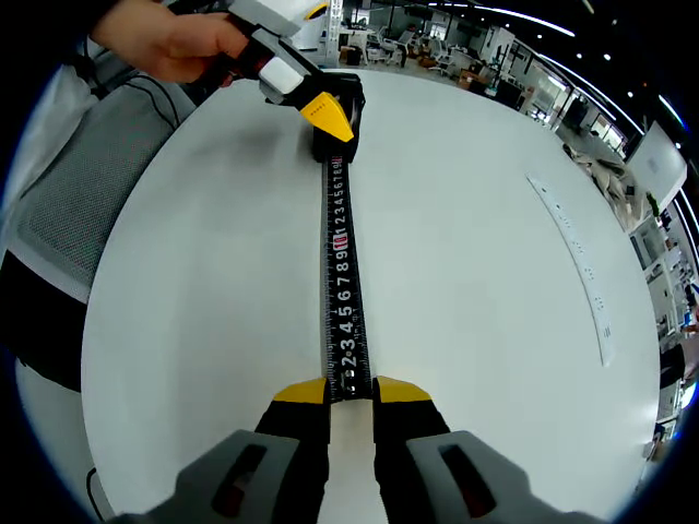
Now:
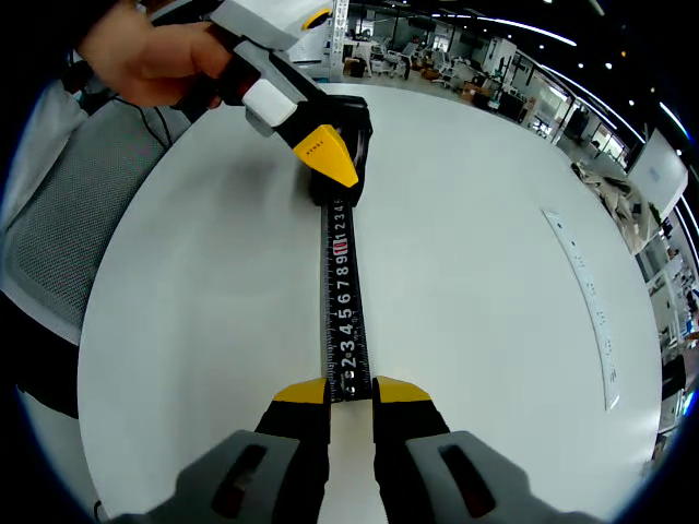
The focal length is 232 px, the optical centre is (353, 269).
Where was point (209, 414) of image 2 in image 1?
[212, 340]
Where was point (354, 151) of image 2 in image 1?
[349, 114]
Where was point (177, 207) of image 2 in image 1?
[189, 172]
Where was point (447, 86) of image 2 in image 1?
[444, 74]
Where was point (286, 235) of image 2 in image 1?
[290, 185]
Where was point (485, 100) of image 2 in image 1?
[482, 88]
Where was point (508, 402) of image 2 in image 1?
[499, 334]
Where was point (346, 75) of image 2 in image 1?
[342, 63]
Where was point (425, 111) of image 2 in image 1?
[416, 92]
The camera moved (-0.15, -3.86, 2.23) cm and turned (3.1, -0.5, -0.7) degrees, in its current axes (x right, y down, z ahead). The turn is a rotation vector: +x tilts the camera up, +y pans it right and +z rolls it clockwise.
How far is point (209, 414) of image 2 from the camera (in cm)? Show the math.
Match in image 1: (212, 340)
Lens distortion: too large to triangulate
Estimated depth ~ 10.3 cm
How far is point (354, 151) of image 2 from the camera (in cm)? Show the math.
Match in image 1: (349, 114)
Lens distortion: too large to triangulate
Estimated depth ~ 15.6 cm
